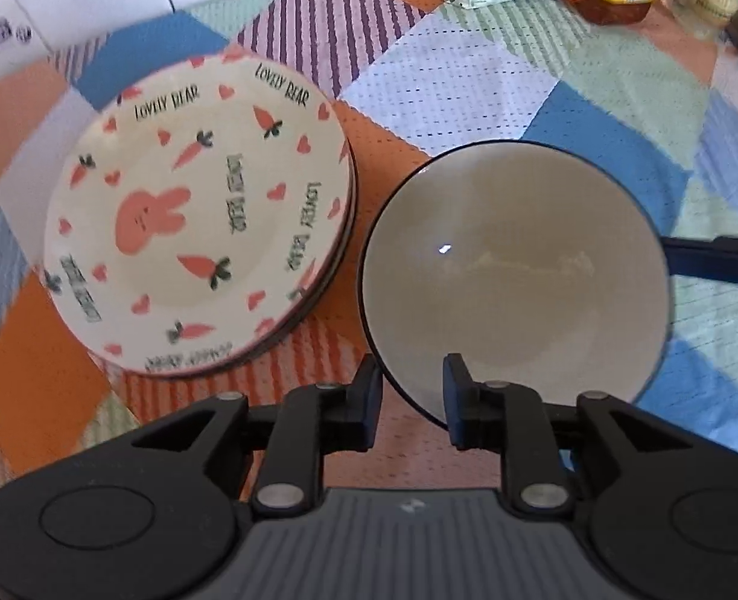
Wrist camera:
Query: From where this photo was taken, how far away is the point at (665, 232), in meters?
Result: 0.256 m
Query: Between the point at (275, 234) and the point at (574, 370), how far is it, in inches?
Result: 6.6 in
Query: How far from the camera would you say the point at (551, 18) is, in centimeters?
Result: 31.2 cm
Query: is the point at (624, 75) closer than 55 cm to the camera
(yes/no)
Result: yes
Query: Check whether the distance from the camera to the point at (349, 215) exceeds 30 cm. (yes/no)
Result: no
